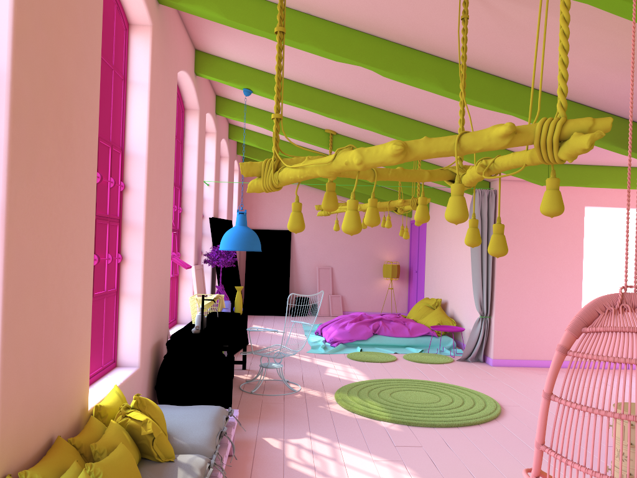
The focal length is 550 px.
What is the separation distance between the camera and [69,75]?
2.94 meters

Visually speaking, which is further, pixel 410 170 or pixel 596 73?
pixel 596 73

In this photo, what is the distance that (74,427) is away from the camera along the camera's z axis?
318cm

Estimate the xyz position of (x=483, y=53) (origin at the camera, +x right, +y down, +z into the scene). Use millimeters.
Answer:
(1355, -1570, 4524)

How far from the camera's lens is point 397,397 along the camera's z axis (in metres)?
6.43

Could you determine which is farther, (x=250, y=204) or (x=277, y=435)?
(x=250, y=204)

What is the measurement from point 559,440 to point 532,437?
9.6 inches

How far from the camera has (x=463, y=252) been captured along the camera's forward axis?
10277 mm

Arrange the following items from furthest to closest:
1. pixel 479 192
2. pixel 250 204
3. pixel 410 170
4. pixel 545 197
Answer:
pixel 250 204 → pixel 479 192 → pixel 410 170 → pixel 545 197

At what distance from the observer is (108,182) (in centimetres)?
430

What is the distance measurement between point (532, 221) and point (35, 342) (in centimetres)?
773

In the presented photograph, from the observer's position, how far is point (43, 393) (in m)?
2.74

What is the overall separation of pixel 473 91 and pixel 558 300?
5082mm

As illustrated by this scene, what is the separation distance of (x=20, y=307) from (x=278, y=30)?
6.64 ft

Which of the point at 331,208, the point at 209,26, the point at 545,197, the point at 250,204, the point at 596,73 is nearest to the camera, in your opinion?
the point at 545,197

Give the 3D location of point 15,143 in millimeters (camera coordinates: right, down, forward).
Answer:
(-1307, -440, 2382)

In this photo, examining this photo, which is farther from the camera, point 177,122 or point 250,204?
point 250,204

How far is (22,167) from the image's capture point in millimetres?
2445

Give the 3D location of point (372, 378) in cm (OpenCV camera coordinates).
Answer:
(75, 182, 757)

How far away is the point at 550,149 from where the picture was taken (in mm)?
2279

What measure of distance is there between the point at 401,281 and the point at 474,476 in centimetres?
1039

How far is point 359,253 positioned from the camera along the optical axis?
1460 centimetres

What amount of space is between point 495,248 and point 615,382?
631 centimetres
